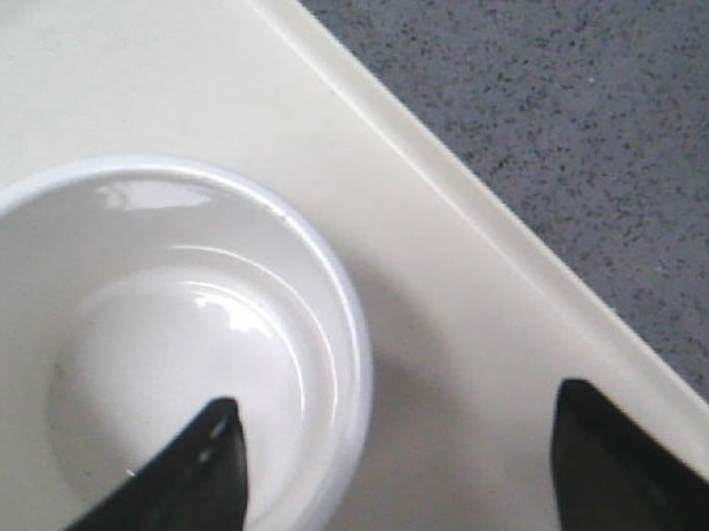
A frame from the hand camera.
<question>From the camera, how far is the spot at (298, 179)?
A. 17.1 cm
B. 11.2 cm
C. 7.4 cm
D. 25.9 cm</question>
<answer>D. 25.9 cm</answer>
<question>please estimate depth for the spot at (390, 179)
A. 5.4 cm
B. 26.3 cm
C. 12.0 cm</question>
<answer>B. 26.3 cm</answer>
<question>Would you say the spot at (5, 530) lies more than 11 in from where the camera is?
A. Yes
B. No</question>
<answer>B. No</answer>
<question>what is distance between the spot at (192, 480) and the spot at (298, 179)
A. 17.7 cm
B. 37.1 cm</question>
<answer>A. 17.7 cm</answer>
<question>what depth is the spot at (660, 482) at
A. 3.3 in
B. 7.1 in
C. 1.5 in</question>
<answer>A. 3.3 in</answer>
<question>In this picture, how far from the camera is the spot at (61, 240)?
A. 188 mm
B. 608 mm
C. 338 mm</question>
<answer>A. 188 mm</answer>
